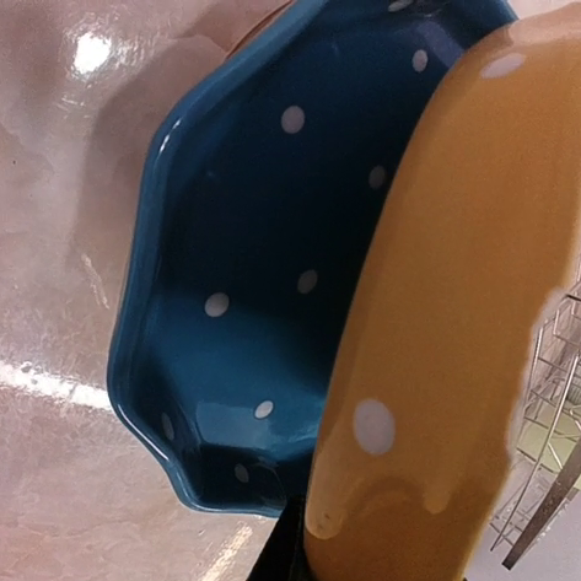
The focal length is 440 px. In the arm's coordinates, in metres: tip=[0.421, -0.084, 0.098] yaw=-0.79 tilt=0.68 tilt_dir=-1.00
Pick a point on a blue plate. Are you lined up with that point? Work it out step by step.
Blue plate: pixel (270, 165)
Spot straight below the gripper: (244, 390)
Gap right in the picture ~ 0.019 m
Gap up in the picture ~ 0.064 m
Picture right, in the arm's axes = (cos(yaw), sin(yaw)) = (cos(-0.79), sin(-0.79)) = (0.704, -0.710)
Picture up, in the arm's axes = (-sin(yaw), cos(yaw)) = (0.710, 0.704)
Move = gap right * picture right + gap up * picture up = 0.019 * (0.704, -0.710) + 0.064 * (0.710, 0.704) = (0.059, 0.032) m
Target = tip + move = (0.421, -0.084) + (0.059, 0.032) = (0.480, -0.052) m
Distance to move = sqrt(0.059**2 + 0.032**2) = 0.067 m
Lined up (within 0.02 m)? 0.067 >= 0.02, so no
